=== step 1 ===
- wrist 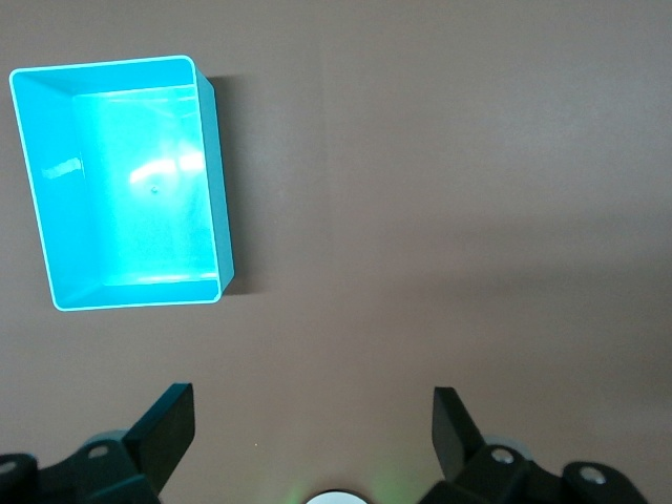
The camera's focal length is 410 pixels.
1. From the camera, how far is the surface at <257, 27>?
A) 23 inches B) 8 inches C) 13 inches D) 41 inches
A) 23 inches
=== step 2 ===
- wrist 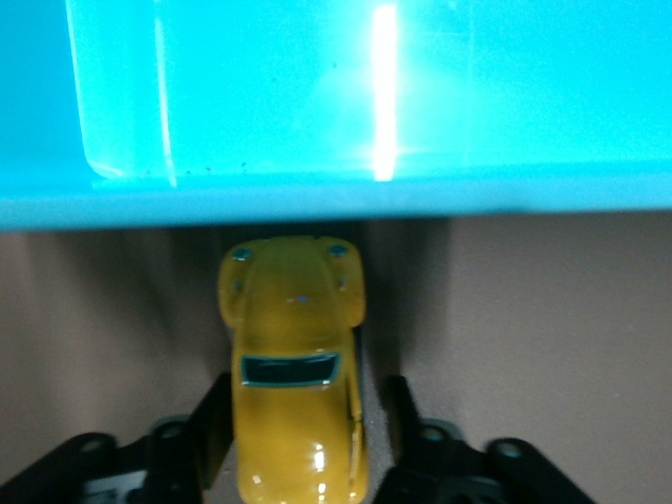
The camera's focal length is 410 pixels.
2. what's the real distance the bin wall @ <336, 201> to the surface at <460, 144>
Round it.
2 inches.
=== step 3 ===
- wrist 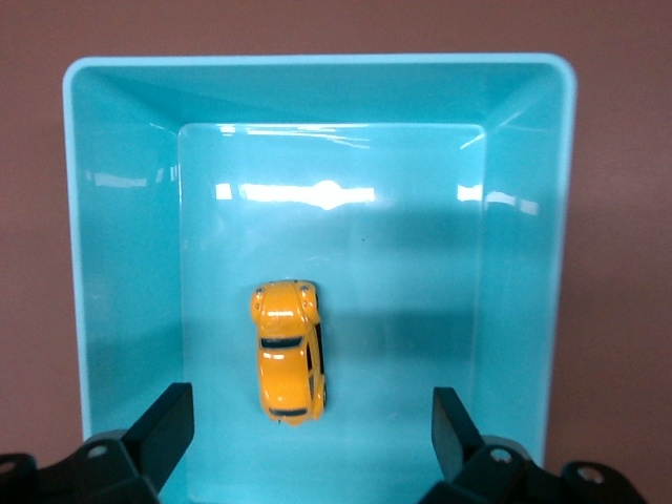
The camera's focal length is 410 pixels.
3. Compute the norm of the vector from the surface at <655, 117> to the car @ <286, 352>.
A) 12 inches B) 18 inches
A) 12 inches
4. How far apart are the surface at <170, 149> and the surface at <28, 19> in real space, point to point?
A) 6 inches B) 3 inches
A) 6 inches
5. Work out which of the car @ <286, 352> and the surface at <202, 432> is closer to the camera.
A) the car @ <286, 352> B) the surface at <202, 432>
A) the car @ <286, 352>
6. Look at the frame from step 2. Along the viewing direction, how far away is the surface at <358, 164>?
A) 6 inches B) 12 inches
A) 6 inches
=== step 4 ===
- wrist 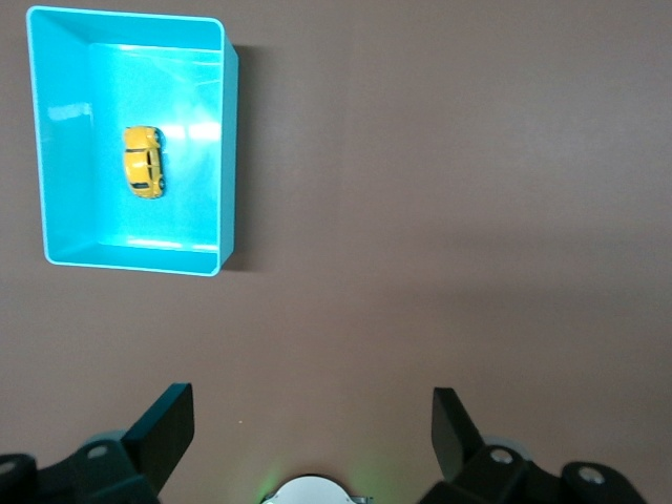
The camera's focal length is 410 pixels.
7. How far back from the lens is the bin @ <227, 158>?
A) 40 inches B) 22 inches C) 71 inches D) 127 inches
B) 22 inches
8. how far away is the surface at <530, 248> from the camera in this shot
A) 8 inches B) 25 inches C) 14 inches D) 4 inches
B) 25 inches
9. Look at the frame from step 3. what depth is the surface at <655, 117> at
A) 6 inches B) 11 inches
B) 11 inches
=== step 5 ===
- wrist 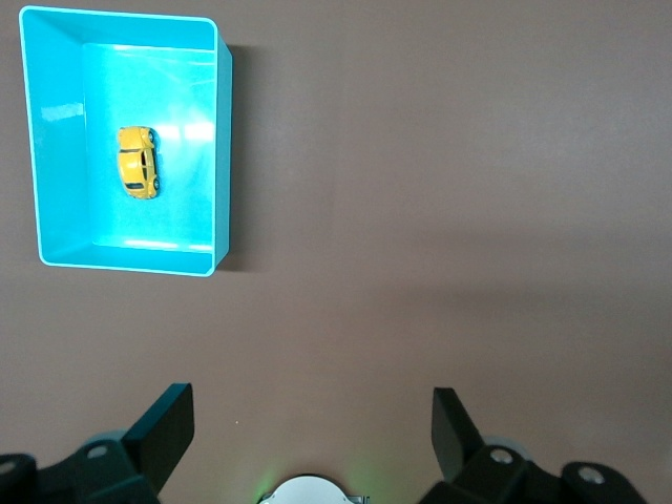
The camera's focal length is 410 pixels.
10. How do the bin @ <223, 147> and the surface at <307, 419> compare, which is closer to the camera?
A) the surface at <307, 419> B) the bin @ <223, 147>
B) the bin @ <223, 147>
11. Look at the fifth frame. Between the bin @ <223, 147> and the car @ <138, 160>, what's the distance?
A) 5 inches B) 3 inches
A) 5 inches
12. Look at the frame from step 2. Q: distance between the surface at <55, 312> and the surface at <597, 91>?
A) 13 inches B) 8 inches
B) 8 inches
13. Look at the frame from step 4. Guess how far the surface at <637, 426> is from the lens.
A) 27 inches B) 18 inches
A) 27 inches
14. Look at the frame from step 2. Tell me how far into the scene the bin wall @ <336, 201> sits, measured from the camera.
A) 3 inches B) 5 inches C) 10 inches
B) 5 inches
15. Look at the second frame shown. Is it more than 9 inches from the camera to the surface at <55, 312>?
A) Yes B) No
B) No
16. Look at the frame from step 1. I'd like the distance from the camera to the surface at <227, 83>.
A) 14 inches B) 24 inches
B) 24 inches
